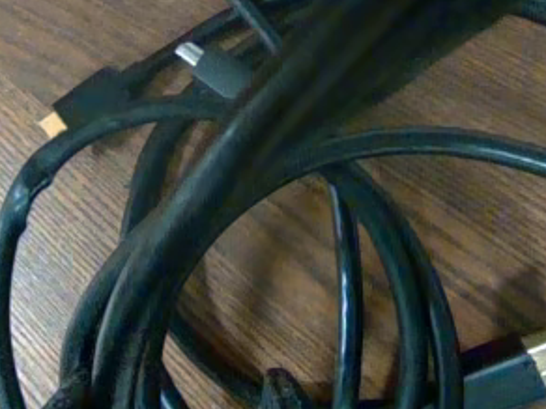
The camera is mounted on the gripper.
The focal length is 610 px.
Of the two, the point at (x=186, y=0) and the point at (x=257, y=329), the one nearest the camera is the point at (x=257, y=329).
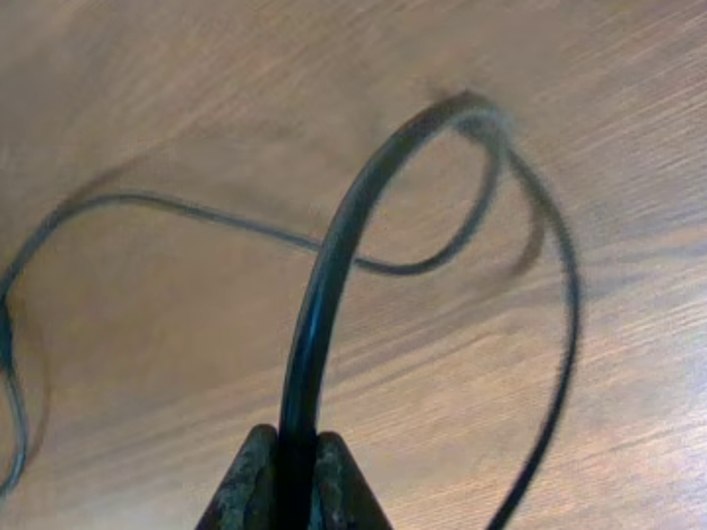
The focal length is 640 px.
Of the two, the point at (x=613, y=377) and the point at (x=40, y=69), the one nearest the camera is the point at (x=613, y=377).
